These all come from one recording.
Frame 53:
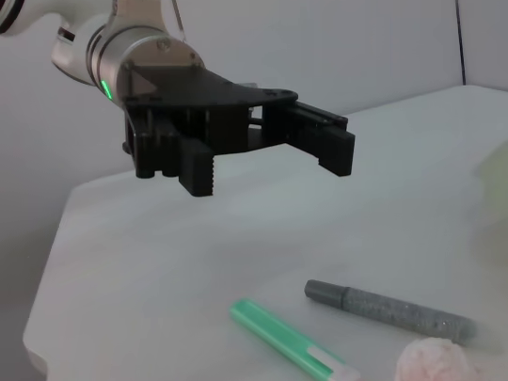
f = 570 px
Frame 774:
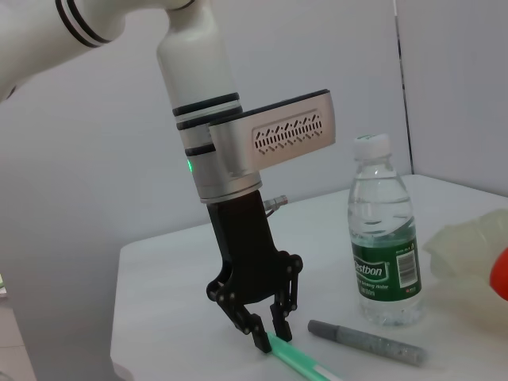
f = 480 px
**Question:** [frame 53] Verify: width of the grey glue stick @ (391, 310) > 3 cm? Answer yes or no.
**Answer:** no

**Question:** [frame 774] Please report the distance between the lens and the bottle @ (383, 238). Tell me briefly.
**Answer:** Estimated at 43.8 cm.

